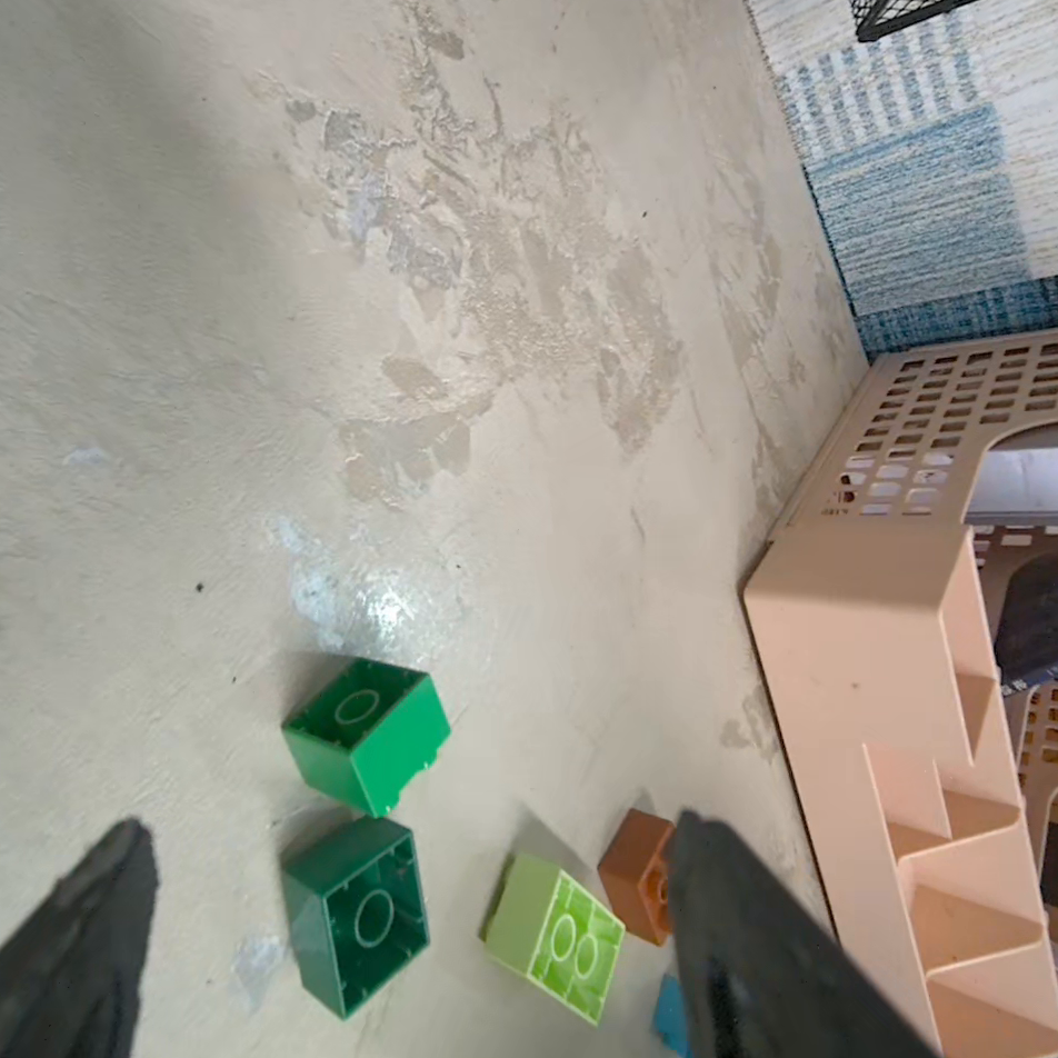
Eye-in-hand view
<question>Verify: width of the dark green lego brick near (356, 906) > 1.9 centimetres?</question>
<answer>Yes.</answer>
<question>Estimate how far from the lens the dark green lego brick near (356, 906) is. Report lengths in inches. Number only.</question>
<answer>7.6</answer>
